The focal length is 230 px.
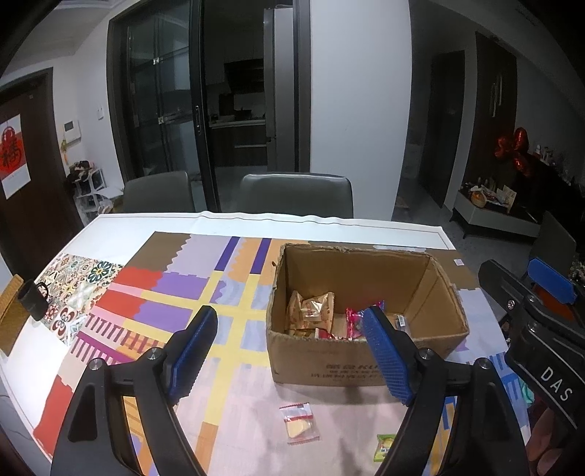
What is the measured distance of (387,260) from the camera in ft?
1.00

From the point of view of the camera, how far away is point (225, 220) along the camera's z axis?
0.67 metres

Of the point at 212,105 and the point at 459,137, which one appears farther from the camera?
the point at 212,105

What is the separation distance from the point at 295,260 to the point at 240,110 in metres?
3.60

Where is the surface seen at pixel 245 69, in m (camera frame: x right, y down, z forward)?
(-0.649, -2.647, 2.504)

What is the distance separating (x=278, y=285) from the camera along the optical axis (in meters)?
0.27

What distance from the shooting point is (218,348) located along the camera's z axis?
33.8 cm

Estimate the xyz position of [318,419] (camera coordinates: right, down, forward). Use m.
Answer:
(0.040, 0.236, 0.246)

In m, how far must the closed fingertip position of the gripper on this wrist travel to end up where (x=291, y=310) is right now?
0.23

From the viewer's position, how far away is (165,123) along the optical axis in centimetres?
128.9

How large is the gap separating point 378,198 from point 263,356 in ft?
4.38

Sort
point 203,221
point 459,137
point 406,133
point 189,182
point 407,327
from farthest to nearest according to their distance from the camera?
point 459,137
point 406,133
point 189,182
point 203,221
point 407,327

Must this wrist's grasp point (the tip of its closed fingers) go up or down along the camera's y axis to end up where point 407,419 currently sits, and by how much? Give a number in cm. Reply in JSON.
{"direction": "down", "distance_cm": 1.7}

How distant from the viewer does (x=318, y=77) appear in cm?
97.9

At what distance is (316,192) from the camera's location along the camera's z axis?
688 mm

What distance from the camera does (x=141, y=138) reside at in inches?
54.05

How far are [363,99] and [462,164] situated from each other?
1.69 metres

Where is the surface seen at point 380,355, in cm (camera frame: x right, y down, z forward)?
(4.1, 4.8, 8.8)

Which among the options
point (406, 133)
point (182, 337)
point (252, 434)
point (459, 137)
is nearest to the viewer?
point (182, 337)

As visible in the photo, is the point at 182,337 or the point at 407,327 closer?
the point at 182,337

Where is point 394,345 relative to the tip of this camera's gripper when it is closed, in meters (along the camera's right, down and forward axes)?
(0.043, 0.005, -0.052)

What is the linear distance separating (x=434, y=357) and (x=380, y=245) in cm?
53.4

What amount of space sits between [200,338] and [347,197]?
66.0 centimetres

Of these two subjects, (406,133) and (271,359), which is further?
(406,133)

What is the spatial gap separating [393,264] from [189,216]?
2.122ft

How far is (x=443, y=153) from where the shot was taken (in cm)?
222.2

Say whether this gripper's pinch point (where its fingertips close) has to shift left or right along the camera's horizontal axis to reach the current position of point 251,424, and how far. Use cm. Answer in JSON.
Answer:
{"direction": "left", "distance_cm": 5.2}
